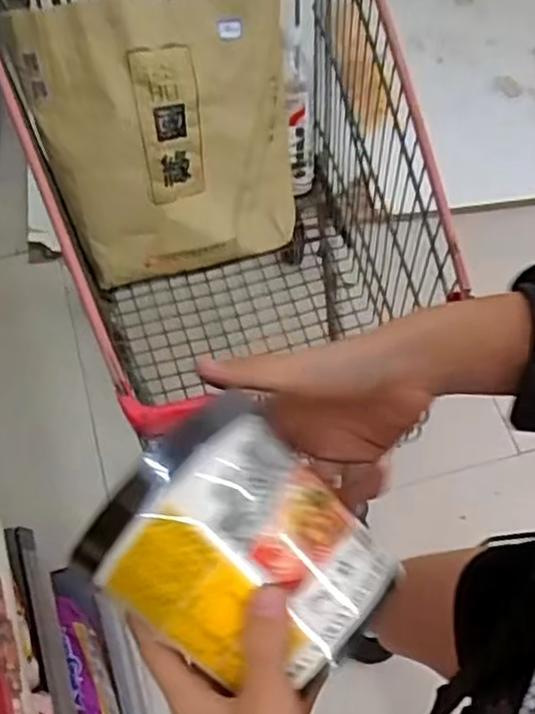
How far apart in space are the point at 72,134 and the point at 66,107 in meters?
0.032

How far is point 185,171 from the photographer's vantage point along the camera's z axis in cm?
101.2

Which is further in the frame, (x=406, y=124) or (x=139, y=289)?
(x=139, y=289)

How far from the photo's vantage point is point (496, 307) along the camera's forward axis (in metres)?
0.372

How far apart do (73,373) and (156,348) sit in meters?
0.783

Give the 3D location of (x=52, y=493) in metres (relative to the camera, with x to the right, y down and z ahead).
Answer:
(-0.538, 0.344, 1.771)

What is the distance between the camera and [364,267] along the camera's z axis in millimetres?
1044

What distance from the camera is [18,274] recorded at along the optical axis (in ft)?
5.470

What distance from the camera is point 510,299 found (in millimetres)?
375

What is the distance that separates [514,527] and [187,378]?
71.0 cm

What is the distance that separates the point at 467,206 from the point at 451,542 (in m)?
0.809

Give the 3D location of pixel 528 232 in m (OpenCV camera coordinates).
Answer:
(0.602, -0.279, 1.741)

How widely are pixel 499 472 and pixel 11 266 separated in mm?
1136

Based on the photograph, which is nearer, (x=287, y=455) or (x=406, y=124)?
(x=287, y=455)

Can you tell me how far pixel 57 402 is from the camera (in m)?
1.758

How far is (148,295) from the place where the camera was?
1.078 meters

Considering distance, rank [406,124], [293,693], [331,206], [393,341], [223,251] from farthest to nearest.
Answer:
[331,206], [223,251], [406,124], [393,341], [293,693]

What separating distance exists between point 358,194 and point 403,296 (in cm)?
20.7

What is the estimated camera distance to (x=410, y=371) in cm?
36.8

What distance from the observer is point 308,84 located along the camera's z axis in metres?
1.122

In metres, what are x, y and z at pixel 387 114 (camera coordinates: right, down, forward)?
(0.136, -0.269, 0.870)

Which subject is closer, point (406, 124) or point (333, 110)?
point (406, 124)

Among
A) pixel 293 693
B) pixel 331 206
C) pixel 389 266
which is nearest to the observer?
pixel 293 693
